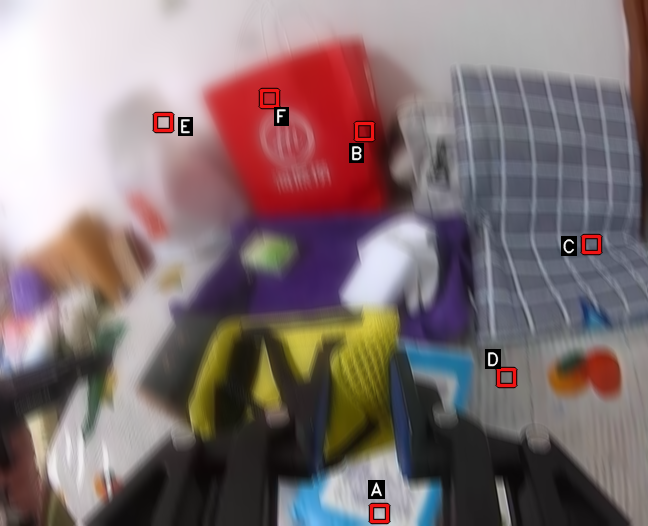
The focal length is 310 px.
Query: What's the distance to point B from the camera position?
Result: 388 millimetres
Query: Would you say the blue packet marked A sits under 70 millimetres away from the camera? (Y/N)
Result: N
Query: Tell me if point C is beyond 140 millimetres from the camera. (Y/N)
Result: Y
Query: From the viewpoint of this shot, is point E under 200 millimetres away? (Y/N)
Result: N
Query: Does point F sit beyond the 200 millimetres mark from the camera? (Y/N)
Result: Y
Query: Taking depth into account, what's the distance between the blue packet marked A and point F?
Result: 467 millimetres
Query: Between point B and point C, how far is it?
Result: 335 millimetres
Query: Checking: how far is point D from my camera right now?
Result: 227 millimetres
